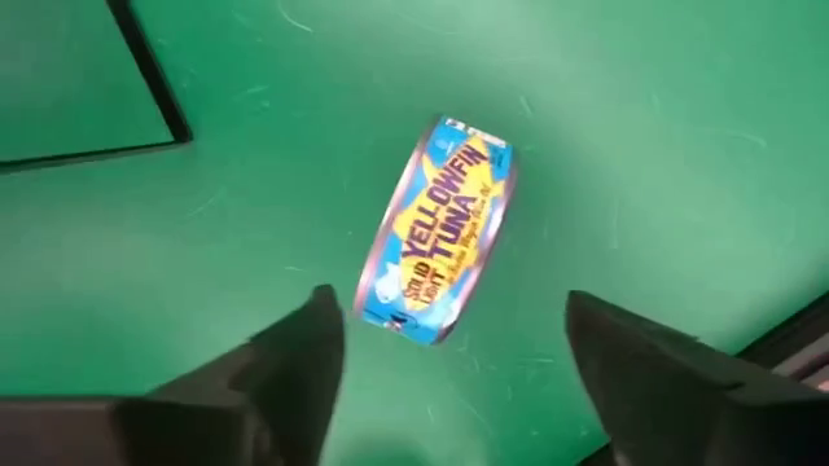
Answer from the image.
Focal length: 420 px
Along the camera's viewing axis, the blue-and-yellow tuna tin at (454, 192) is 12.5 cm out.
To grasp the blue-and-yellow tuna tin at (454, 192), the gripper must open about 3.3 cm.
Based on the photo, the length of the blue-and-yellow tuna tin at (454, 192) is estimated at 6.8 cm.
